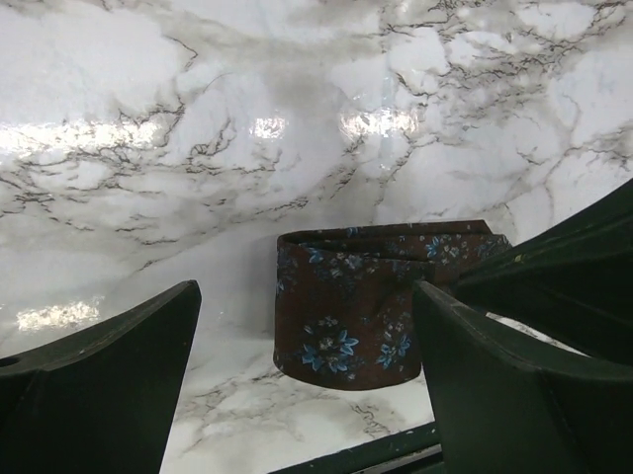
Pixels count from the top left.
* **point <157, 45> range from camera (centimeters):** 18.8
* **farther target (point <579, 137>, point <415, 200>):** point <579, 137>
* **direct distance point <226, 444>–point <442, 385> (centimeters):** 17.1
* **point <442, 385> or point <226, 444> in front:** point <442, 385>
* **nearer to lens (point <49, 369> / point <263, 342>):** point <49, 369>
* **point <579, 137> to point <415, 200> dist (centimeters):** 15.7
* **est. distance point <49, 369> to point <157, 45> (centimeters):** 17.1
